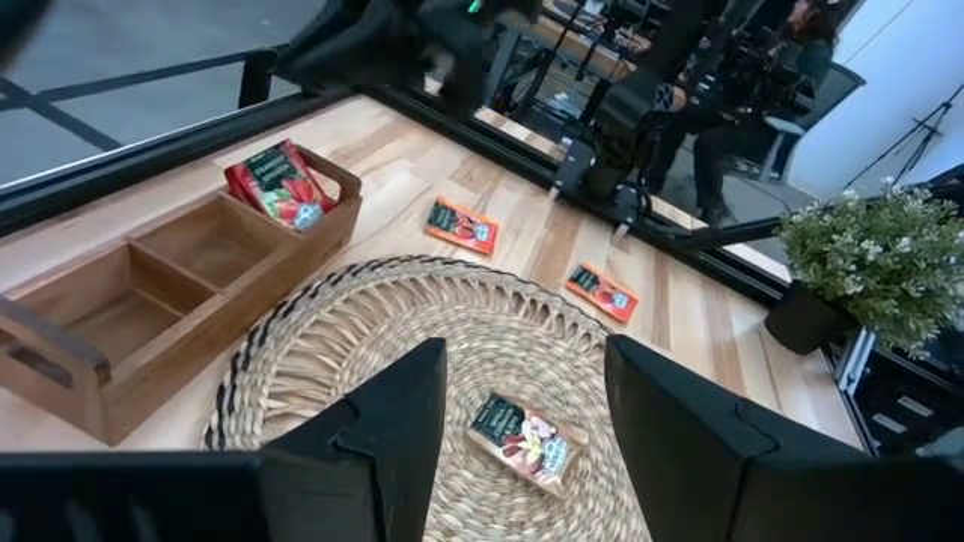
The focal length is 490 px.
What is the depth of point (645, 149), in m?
0.609
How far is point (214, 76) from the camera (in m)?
2.271
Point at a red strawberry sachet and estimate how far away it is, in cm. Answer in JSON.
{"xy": [273, 182], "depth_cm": 37.2}
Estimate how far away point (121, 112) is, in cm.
181.4
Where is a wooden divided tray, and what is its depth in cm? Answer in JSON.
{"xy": [122, 322], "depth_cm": 29.2}
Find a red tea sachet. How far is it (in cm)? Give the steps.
Location: (588, 283)
Edges: (573, 272), (632, 310)
Size in the image = sqrt((632 - 573)^2 + (310 - 272)^2) = 70 px
Physical size ≈ 7.6 cm
Distance = focal length * physical size / size in the image = 490 * 7.6 / 70 = 53.2 cm
